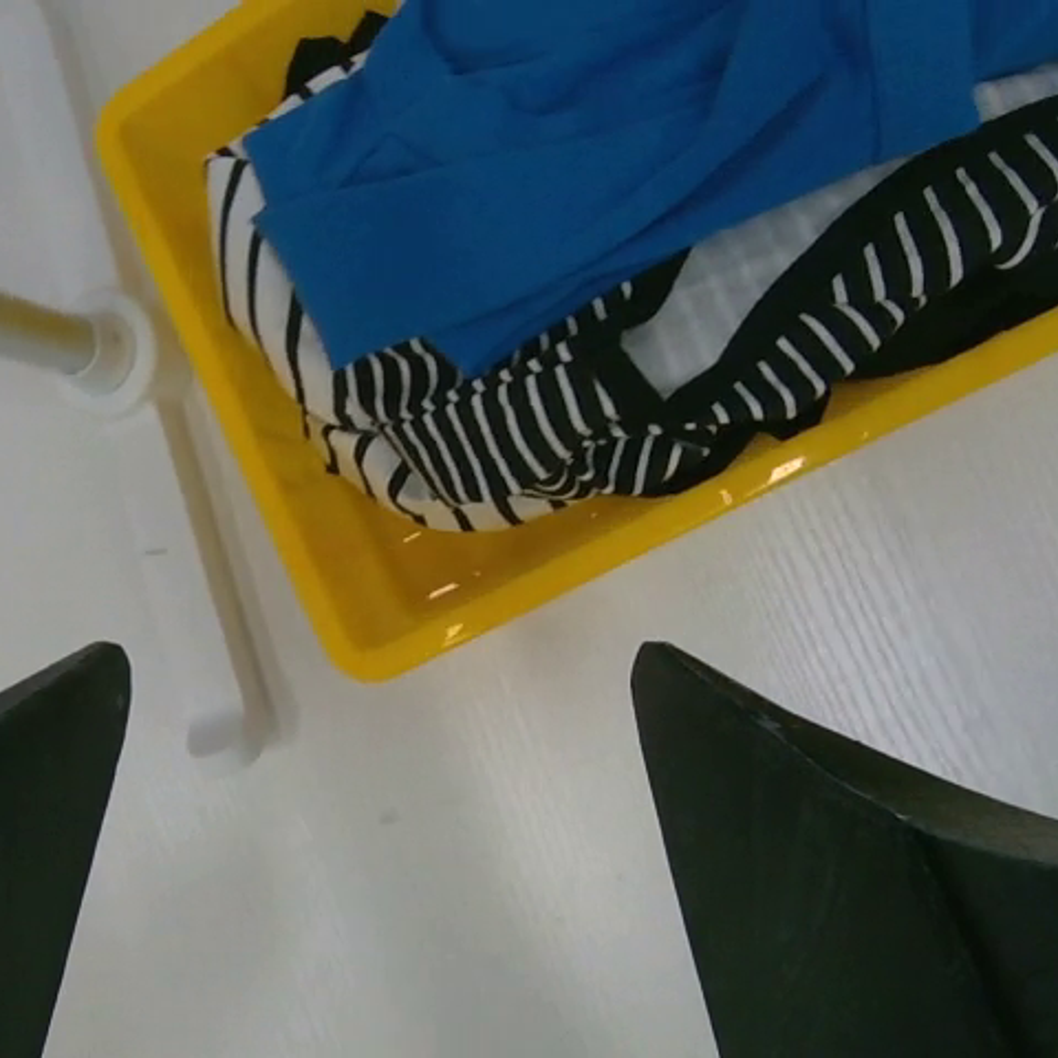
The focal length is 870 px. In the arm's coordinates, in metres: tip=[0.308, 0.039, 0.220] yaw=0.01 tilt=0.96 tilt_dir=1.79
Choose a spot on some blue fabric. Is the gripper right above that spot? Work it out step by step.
Blue fabric: pixel (521, 153)
Spot straight below the gripper: (510, 622)
Error right in the image ≈ 0.013 m
Error up in the image ≈ 0.129 m
Image right, in the arm's axes = (cos(yaw), sin(yaw)) = (cos(0.01), sin(0.01)) = (1.000, 0.010)
Image up, in the arm's axes = (-sin(yaw), cos(yaw)) = (-0.010, 1.000)
Move = error right × image right + error up × image up = 0.013 × (1.000, 0.010) + 0.129 × (-0.010, 1.000) = (0.012, 0.129) m
New position = tip + move = (0.308, 0.039) + (0.012, 0.129) = (0.320, 0.168) m
Distance to move = √(0.012² + 0.129²) = 0.130 m
Lined up (within 0.02 m)? 0.130 ≥ 0.02, so no
